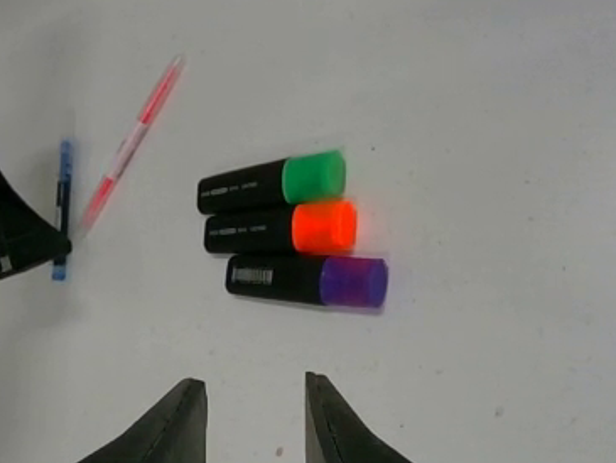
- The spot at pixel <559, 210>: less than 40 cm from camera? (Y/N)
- Y
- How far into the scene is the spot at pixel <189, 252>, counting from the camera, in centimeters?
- 43.8 cm or so.
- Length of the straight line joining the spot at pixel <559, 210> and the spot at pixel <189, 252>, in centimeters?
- Straight line: 23.2 cm.
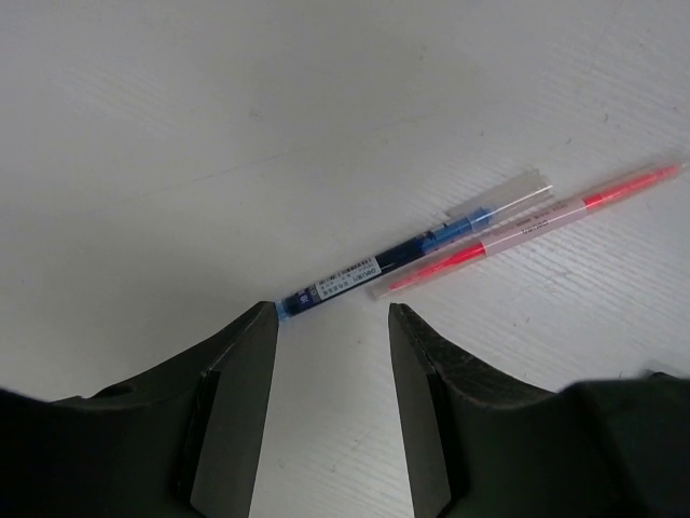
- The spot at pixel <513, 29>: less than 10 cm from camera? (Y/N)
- N
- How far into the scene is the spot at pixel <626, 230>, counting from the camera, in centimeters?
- 19.2 cm or so.
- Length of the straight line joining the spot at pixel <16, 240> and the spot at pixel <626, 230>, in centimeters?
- Straight line: 28.9 cm.
